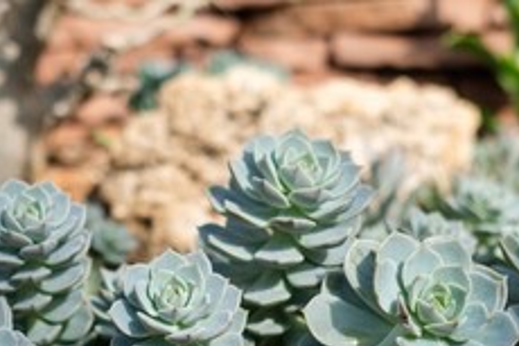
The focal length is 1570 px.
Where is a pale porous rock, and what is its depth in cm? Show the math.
Pixel: (267, 107)
Edge pixels: (109, 170), (470, 107)
Size in the image = √((470 − 109)² + (170 − 107)²) = 366 px
Actual size ≈ 39.3 cm
Distance = focal length × actual size ÷ size in the image = 1570 × 39.3 ÷ 366 = 168.6 cm
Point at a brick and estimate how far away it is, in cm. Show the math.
Pixel: (396, 53)
Edge pixels: (330, 48), (479, 62)
Size in the image = √((479 − 330)² + (62 − 48)²) = 150 px
Actual size ≈ 20.5 cm
Distance = focal length × actual size ÷ size in the image = 1570 × 20.5 ÷ 150 = 214.6 cm
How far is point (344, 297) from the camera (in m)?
1.177
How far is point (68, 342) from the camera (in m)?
1.236
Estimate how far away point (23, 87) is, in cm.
173.5
